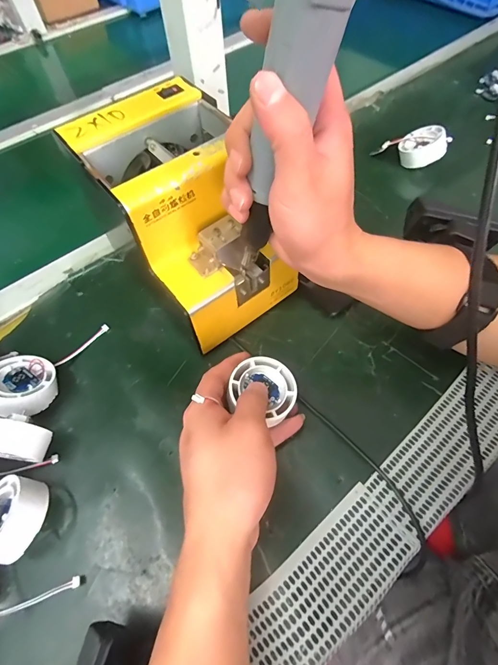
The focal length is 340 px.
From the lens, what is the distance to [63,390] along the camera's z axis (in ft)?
1.068

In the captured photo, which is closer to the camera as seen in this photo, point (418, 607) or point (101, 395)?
point (101, 395)

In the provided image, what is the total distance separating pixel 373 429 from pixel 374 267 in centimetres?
14.0

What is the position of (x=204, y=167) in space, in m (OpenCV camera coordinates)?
(-0.033, -0.120, 0.252)

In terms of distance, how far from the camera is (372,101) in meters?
0.518

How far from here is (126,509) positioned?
10.69 inches

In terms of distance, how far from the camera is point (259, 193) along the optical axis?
0.707 feet

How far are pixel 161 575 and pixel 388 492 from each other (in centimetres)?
17.9

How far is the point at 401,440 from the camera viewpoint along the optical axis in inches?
11.21

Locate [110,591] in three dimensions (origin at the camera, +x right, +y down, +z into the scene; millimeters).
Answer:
(-99, 185, 247)

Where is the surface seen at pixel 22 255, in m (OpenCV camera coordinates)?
(-0.367, -0.124, 0.557)

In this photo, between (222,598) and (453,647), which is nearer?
(222,598)

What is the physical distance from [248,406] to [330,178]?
5.78 inches

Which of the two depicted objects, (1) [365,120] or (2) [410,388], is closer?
(2) [410,388]

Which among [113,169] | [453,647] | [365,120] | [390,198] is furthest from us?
[365,120]

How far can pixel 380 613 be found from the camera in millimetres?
362

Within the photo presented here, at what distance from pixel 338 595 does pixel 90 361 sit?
282 mm

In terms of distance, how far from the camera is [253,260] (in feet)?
0.949

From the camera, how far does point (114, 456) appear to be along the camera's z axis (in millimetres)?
290

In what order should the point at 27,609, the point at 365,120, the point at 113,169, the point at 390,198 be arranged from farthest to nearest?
the point at 365,120 → the point at 390,198 → the point at 113,169 → the point at 27,609

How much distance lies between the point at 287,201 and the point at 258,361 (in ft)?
0.456

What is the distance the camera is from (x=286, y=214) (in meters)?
0.193

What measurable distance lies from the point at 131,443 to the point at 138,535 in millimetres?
69
